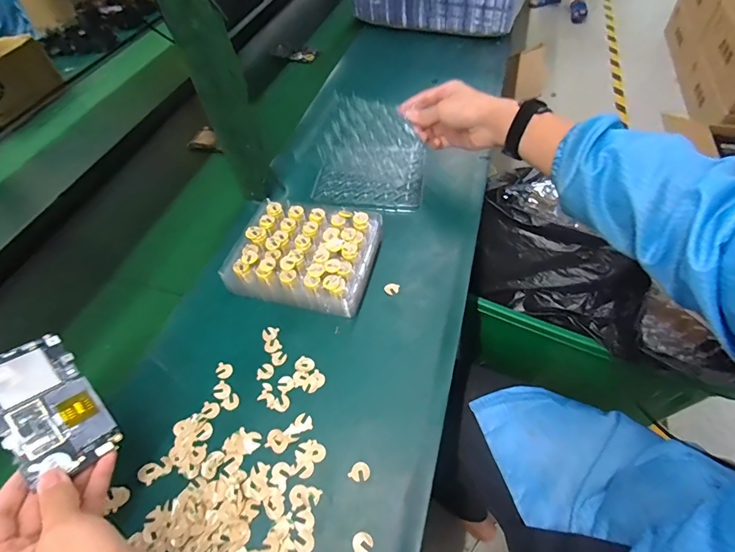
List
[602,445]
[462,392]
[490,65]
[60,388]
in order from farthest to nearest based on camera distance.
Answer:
1. [490,65]
2. [462,392]
3. [602,445]
4. [60,388]

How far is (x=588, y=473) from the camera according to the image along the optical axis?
0.464m

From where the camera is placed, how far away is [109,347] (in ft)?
1.597

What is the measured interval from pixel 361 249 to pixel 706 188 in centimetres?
33.5

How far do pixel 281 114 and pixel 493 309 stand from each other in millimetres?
761

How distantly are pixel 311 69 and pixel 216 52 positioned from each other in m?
0.564

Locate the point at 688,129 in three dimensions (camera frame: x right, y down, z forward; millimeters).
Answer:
(1344, -613, 1665)

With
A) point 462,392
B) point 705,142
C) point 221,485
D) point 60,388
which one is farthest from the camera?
point 705,142

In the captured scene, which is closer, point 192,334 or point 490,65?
point 192,334

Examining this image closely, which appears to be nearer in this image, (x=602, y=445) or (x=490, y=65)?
(x=602, y=445)

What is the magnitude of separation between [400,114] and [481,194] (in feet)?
0.572

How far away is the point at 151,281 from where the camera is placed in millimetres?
566

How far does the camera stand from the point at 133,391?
439mm

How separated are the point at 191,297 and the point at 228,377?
0.138 metres

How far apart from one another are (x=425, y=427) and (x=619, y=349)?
0.358 m

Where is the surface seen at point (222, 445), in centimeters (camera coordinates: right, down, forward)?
(-14.7, 17.2, 40.3)

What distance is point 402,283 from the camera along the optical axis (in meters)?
0.513

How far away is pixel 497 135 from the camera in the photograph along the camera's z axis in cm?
50.5

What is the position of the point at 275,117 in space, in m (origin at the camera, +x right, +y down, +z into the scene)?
(-0.246, -0.421, 1.055)

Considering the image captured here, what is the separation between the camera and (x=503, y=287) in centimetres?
66.6

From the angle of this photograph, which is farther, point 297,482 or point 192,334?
point 192,334

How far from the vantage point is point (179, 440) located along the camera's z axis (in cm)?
40.6

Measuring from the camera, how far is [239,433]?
409 mm
